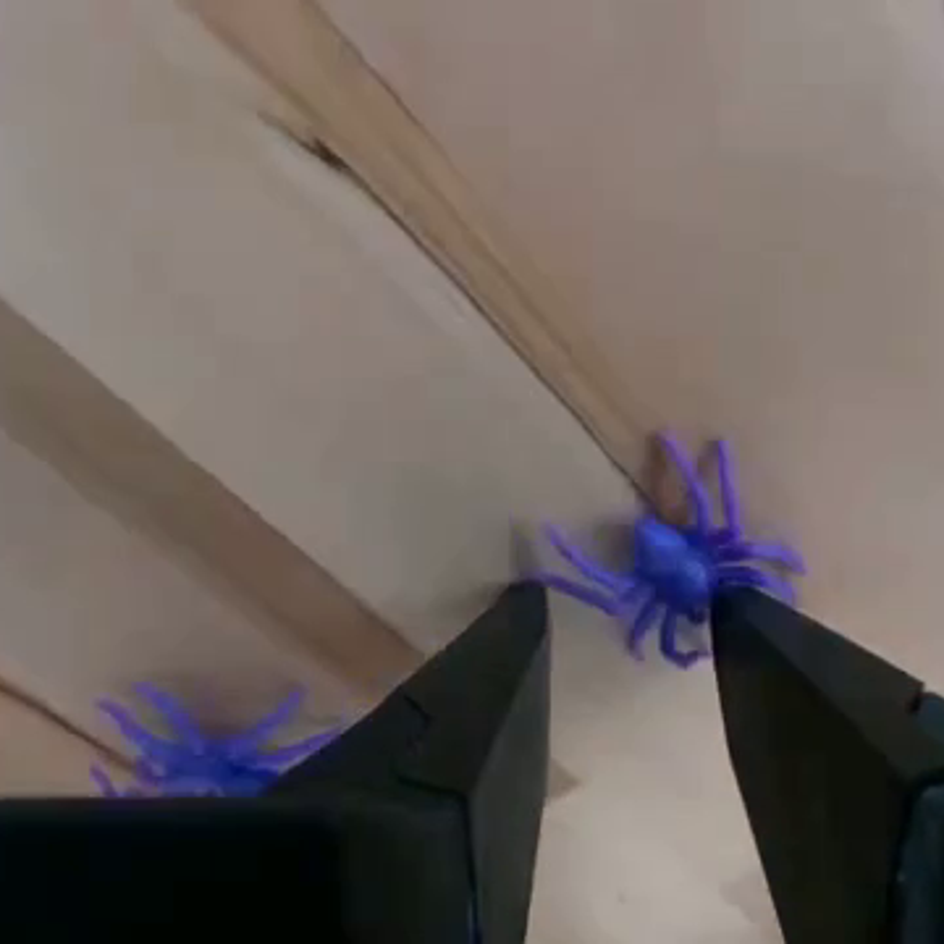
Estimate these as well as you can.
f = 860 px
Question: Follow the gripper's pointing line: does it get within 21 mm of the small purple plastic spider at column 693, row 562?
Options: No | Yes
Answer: Yes

